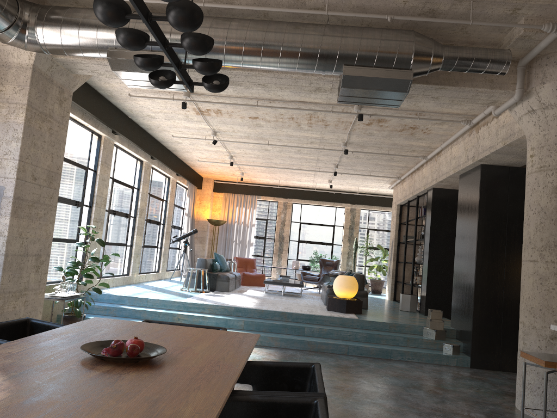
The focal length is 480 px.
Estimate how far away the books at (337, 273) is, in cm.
1196.9
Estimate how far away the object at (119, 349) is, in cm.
256.0
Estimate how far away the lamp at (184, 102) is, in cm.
724.9
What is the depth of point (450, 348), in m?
7.134
